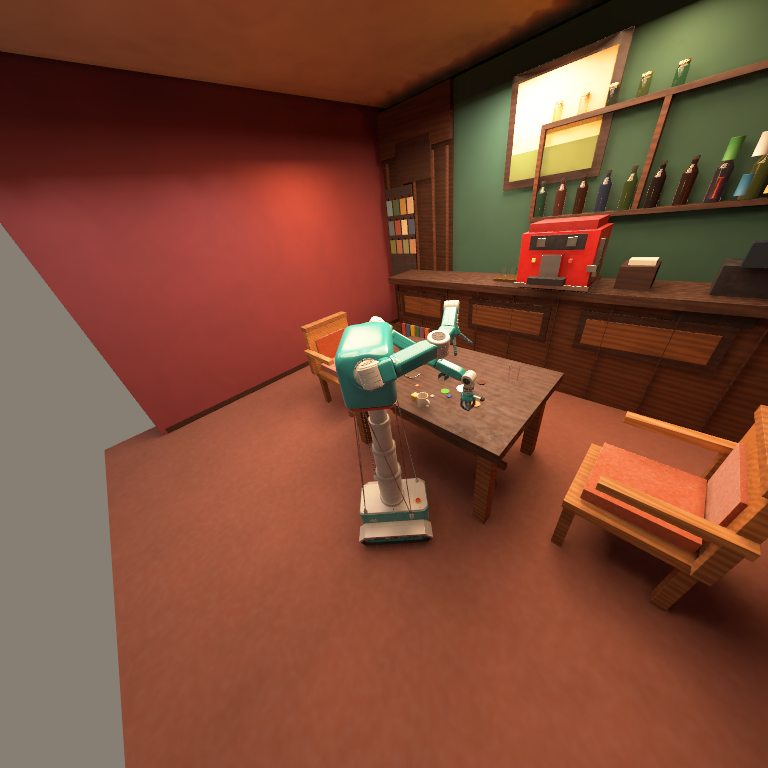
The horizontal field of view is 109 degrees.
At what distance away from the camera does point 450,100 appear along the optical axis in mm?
3048

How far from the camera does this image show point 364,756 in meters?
1.145

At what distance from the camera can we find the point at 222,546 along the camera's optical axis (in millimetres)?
1999

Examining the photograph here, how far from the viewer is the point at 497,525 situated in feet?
6.155

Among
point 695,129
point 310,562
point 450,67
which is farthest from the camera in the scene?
point 450,67

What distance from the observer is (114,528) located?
2.247 meters

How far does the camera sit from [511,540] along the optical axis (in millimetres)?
1784

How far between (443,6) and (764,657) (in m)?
4.415

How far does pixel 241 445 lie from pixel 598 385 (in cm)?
374.7

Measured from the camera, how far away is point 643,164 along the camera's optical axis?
2.307 m

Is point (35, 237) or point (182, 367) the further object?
point (182, 367)

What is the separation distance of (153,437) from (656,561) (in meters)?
4.696

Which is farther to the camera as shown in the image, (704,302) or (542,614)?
(704,302)

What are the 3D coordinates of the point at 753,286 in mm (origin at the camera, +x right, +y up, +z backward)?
(2471, 652, -1806)

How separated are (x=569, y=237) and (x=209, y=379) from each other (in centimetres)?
409.2

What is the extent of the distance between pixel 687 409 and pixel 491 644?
8.171ft

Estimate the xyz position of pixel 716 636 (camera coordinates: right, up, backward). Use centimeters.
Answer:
(160.9, -122.2, -130.7)

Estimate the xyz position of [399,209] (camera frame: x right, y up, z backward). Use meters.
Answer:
(0.235, 2.648, -4.099)

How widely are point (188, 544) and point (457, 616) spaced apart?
1.968 meters

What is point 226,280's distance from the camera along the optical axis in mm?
3207

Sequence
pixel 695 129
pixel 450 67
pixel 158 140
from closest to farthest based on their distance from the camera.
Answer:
pixel 695 129
pixel 158 140
pixel 450 67

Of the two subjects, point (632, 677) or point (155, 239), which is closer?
point (632, 677)

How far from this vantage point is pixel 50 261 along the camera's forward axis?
2.278 metres
